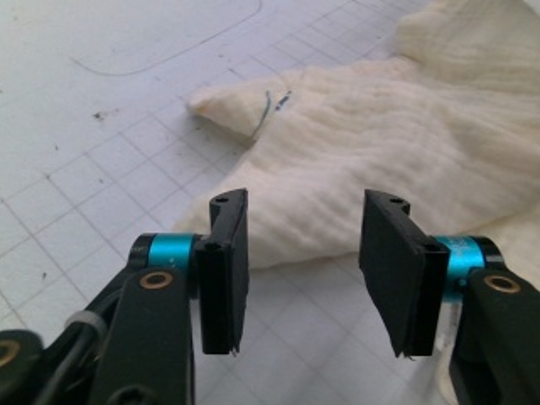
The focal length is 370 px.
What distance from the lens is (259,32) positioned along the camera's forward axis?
25.0cm

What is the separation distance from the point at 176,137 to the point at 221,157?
27 millimetres

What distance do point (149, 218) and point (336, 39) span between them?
0.599ft

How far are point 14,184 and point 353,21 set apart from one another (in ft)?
0.798

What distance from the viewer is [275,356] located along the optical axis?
132 millimetres

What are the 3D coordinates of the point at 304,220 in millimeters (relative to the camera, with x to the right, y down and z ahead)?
(13, 7, 140)

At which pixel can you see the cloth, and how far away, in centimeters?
(419, 134), 17.5 centimeters

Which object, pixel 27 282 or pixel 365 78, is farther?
pixel 365 78

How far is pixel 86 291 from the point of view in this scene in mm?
139

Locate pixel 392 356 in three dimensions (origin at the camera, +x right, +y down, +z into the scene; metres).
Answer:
(0.046, 0.057, 0.136)

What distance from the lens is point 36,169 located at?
0.168 m

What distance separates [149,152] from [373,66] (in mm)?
144

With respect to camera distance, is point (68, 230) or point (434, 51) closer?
point (68, 230)

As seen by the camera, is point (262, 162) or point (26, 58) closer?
point (262, 162)

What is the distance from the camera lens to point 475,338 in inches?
2.53

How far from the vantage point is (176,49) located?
230mm

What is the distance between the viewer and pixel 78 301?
13.6 cm

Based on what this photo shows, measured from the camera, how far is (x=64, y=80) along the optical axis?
205mm
